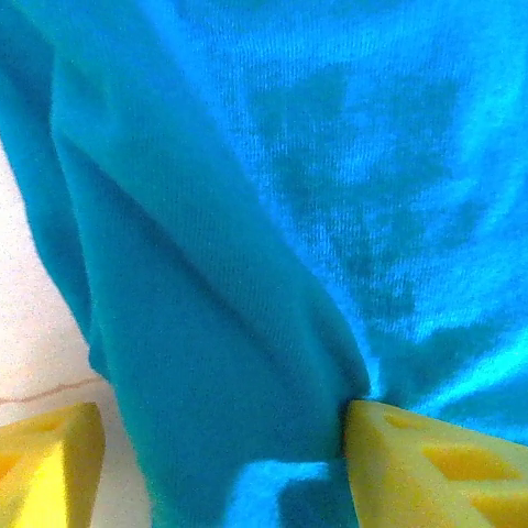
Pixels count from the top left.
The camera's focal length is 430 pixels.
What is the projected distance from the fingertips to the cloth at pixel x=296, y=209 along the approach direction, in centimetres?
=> 1.7
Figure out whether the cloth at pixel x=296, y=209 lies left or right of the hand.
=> right
